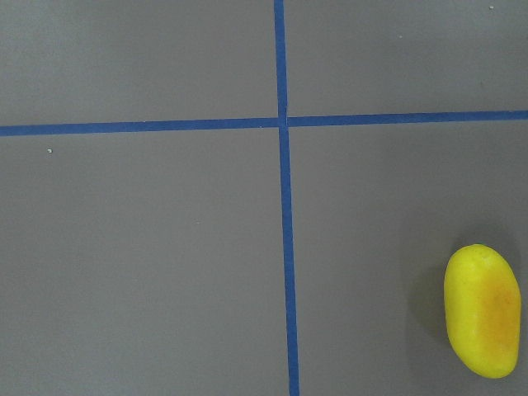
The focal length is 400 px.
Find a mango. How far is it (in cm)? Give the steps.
Location: (483, 310)
Endpoints: (482, 244), (482, 376)
Apparent span = 376 - 244 = 132 px
Real span ~ 11.8 cm
Distance = focal length * real span / apparent span = 400 * 11.8 / 132 = 35.8 cm
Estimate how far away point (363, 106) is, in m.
0.396
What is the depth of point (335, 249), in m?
0.391
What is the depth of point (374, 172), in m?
0.396
